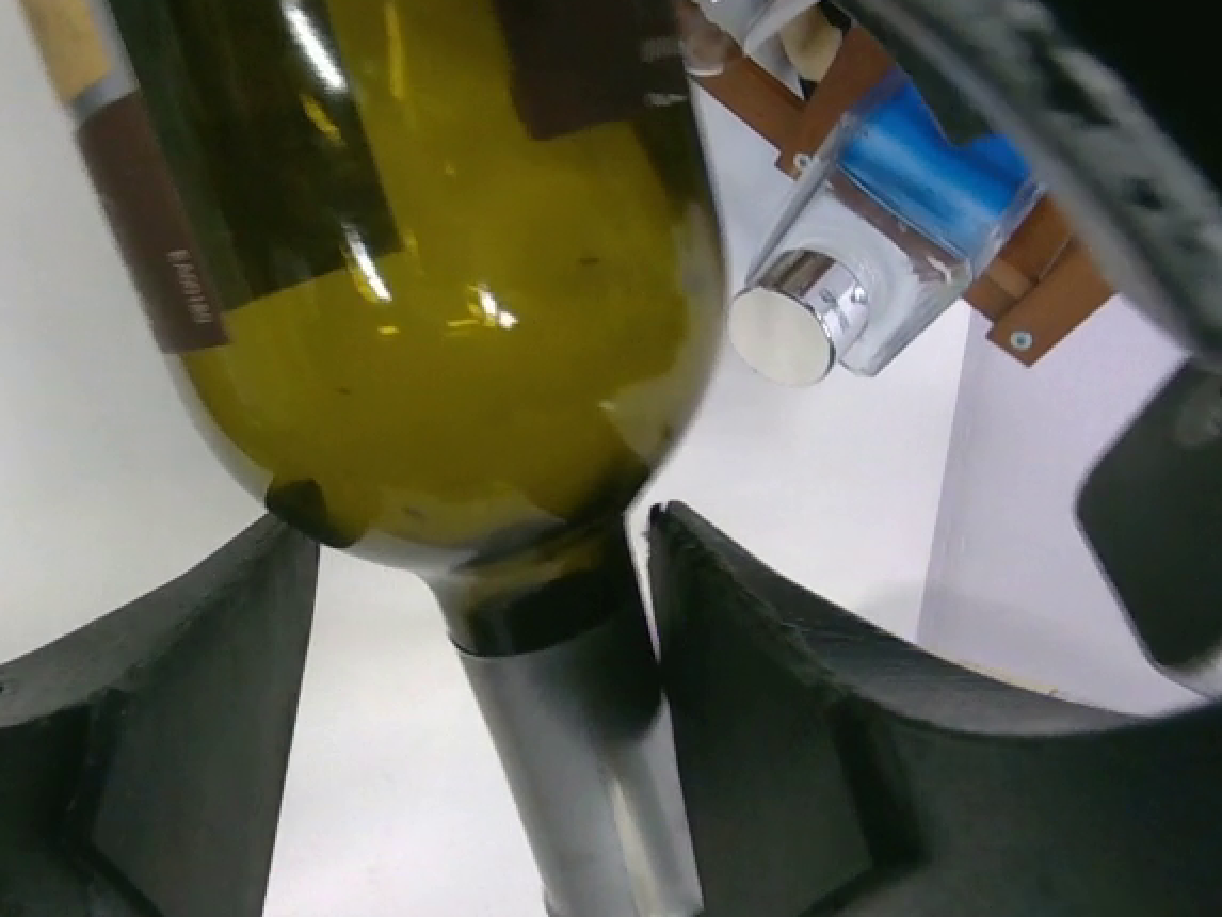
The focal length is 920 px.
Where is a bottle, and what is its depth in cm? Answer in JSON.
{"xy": [365, 79], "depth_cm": 8.4}
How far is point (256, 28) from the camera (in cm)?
8.2
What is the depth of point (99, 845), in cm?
6.7
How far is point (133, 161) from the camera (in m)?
0.09
